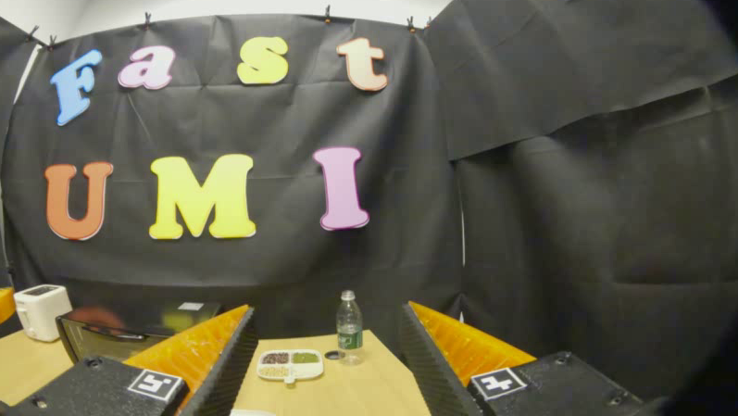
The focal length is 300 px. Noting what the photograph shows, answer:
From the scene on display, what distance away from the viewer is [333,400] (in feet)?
1.613

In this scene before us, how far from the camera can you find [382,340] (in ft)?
3.080

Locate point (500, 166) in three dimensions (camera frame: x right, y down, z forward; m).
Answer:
(0.411, -0.138, 0.847)

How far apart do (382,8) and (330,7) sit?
0.279m

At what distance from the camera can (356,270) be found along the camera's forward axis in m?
0.949

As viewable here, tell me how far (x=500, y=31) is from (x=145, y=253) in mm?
1400

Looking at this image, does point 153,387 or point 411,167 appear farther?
point 411,167

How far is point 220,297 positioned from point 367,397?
21.66 inches

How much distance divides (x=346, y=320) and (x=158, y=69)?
1.169 meters

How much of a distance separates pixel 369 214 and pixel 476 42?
0.804 meters

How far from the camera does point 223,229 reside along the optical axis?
32.68 inches

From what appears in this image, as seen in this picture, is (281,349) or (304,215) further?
(304,215)

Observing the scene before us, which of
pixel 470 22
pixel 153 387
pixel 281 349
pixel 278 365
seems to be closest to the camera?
pixel 153 387

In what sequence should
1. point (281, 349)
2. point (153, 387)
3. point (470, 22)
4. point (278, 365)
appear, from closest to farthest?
point (153, 387) → point (278, 365) → point (281, 349) → point (470, 22)

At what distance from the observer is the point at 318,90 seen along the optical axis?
0.995 metres

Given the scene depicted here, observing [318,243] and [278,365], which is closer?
[278,365]

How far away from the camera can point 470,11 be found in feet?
2.754

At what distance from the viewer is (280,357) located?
2.181 ft

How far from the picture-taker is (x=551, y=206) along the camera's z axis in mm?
669

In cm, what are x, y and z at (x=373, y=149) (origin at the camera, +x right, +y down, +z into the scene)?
(1.9, -22.8, 101.1)

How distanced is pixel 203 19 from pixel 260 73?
1.501ft

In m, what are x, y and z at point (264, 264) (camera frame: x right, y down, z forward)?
(-0.315, 0.201, 0.854)

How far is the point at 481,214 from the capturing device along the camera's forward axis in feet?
3.102
